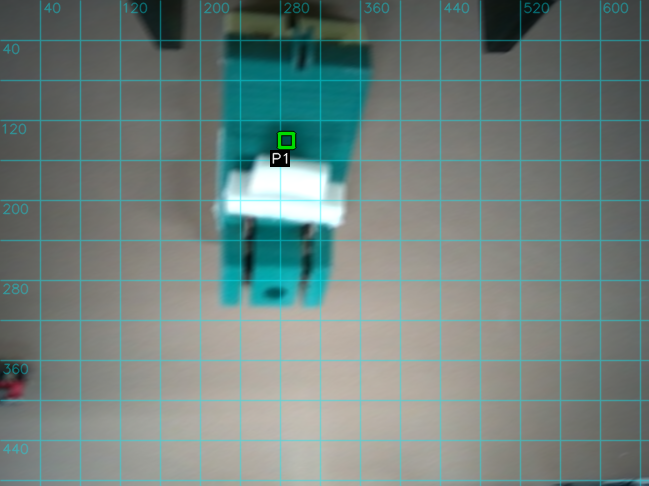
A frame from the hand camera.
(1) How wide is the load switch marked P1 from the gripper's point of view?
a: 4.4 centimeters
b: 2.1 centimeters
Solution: a
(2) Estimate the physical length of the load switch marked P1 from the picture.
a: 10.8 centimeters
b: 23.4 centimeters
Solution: a
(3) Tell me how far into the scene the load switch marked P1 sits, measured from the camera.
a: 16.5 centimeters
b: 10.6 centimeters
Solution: a
